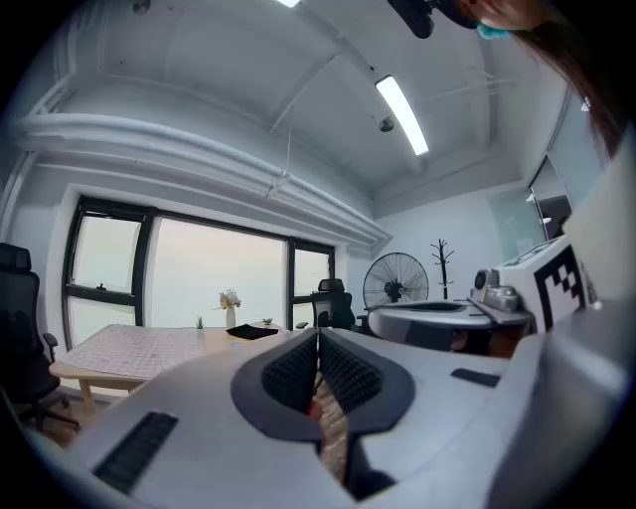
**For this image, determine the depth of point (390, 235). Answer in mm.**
2790 millimeters

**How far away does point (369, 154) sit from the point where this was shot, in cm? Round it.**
234 centimeters

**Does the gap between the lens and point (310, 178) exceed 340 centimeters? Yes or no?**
no

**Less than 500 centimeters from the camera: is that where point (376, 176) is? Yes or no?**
yes

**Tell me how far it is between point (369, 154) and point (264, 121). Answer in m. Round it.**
1.82 meters

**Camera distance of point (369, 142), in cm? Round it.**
208 centimeters

